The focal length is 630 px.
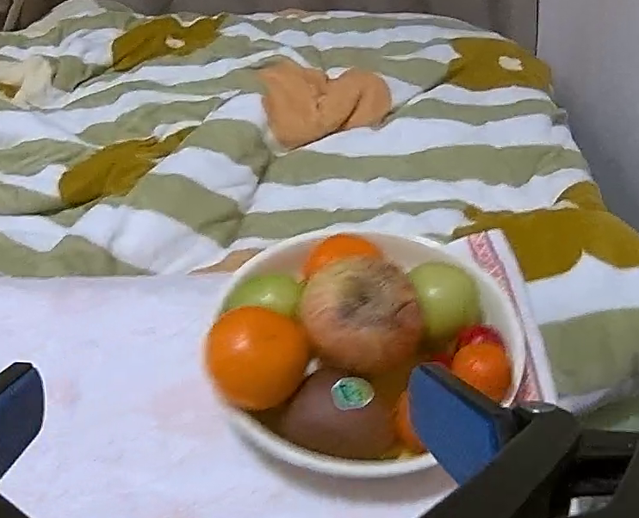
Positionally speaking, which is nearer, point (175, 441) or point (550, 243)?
point (175, 441)

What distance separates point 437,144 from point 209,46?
20.22 inches

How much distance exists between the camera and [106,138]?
3.149 ft

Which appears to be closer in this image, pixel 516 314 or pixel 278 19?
pixel 516 314

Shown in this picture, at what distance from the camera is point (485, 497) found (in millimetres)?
74

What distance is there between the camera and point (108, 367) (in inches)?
16.32

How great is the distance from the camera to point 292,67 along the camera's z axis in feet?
3.380

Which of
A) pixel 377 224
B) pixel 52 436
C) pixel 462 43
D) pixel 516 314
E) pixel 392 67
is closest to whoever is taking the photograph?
pixel 52 436

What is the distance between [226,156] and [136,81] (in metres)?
0.359

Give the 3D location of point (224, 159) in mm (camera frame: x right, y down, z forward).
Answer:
(-127, -134, 857)

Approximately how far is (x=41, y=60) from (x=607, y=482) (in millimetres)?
1262

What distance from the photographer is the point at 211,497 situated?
0.347 metres

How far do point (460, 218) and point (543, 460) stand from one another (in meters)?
0.681

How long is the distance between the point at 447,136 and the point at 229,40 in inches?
19.39

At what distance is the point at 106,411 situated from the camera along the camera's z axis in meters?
0.387

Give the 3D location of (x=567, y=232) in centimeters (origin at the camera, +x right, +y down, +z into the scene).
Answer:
(25.9, -2.4, 63.7)

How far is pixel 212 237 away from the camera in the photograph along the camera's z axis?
78.6cm

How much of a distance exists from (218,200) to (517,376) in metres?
0.530

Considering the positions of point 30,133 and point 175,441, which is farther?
point 30,133

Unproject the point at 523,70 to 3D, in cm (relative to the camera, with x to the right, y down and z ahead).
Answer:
(38.7, -34.1, 112.1)

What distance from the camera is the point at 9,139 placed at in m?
0.945

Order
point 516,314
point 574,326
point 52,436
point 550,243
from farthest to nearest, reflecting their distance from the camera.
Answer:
point 550,243, point 574,326, point 516,314, point 52,436

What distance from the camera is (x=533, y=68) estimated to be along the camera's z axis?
1.138m
